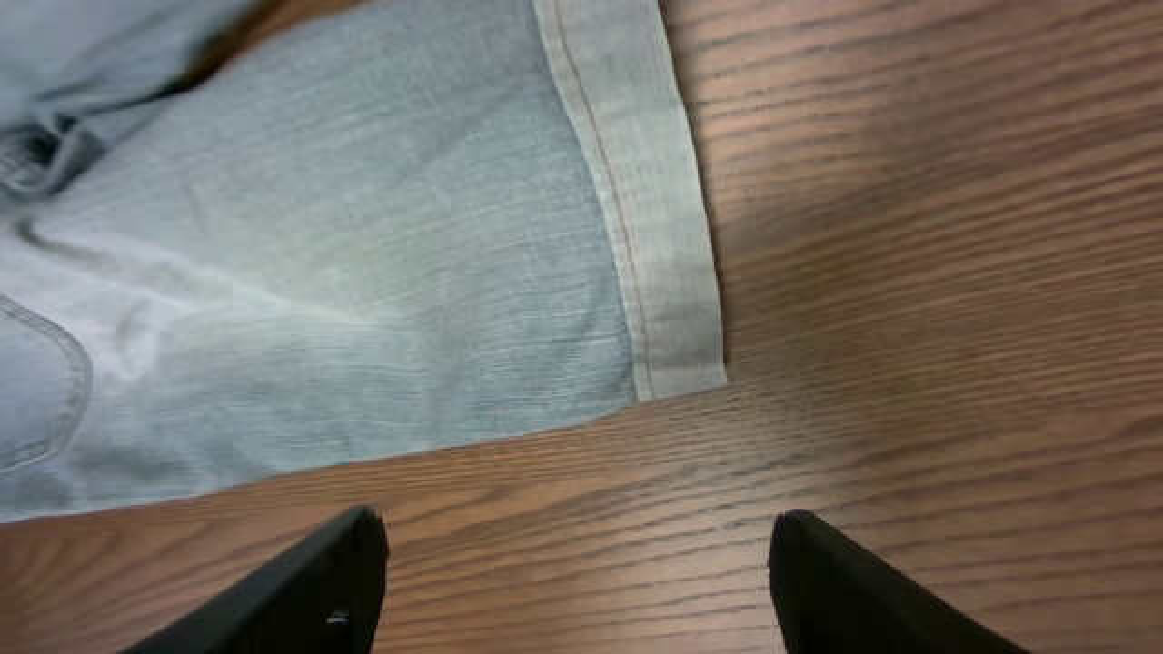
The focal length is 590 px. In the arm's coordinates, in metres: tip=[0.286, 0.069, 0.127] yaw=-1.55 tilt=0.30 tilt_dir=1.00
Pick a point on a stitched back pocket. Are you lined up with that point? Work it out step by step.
Stitched back pocket: pixel (46, 371)
Going straight down, the gripper lands at: (669, 326)
Gap right in the image ~ -0.341 m
Gap up in the image ~ -0.051 m
Image right, in the arm's axes = (cos(yaw), sin(yaw)) = (cos(-1.55), sin(-1.55)) = (0.021, -1.000)
Image up, in the arm's axes = (-sin(yaw), cos(yaw)) = (1.000, 0.021)
Move = gap right * image right + gap up * image up = -0.341 * (0.021, -1.000) + (-0.051) * (1.000, 0.021) = (-0.058, 0.340) m
New position = tip + move = (0.286, 0.069) + (-0.058, 0.340) = (0.228, 0.409) m
Length of the move = sqrt((-0.058)**2 + 0.340**2) = 0.345 m
Lined up (within 0.02 m)? 0.345 >= 0.02, so no
